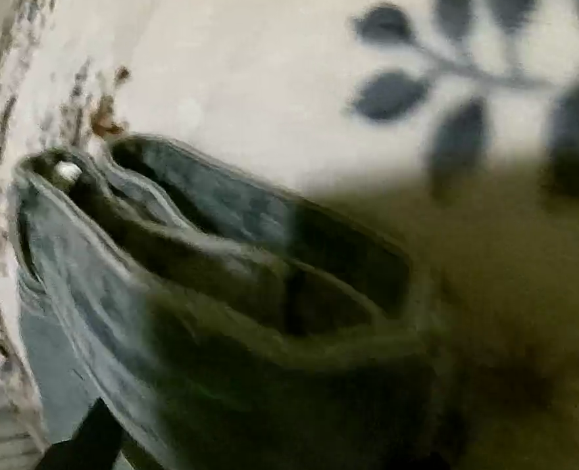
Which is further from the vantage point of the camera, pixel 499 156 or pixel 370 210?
pixel 370 210

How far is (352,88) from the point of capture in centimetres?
11.6

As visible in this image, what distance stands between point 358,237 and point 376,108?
3.8 centimetres

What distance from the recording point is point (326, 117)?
122 millimetres

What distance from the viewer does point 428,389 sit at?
0.084 metres

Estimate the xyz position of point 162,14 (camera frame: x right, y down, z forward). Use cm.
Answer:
(-6.6, -12.9, 20.0)

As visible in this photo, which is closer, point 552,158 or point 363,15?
point 552,158

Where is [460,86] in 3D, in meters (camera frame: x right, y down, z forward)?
(0.044, -0.039, 0.093)

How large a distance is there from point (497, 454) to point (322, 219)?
78mm

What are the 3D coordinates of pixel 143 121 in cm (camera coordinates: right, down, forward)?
(-7.6, -6.3, 20.2)

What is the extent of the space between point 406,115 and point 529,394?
3.00 inches

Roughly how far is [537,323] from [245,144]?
0.368ft

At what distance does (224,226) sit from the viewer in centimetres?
13.7

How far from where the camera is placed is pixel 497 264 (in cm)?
8.6

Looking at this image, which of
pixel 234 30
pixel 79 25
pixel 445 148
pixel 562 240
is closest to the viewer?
pixel 562 240

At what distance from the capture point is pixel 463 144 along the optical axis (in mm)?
93

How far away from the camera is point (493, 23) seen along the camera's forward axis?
0.086 m

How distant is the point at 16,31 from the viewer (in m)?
0.629

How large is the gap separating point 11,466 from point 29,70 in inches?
57.33

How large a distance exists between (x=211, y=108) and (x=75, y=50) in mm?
250

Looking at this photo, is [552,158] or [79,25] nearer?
[552,158]

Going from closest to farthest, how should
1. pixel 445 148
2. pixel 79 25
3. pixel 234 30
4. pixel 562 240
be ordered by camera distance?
1. pixel 562 240
2. pixel 445 148
3. pixel 234 30
4. pixel 79 25

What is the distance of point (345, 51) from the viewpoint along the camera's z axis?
0.118 metres
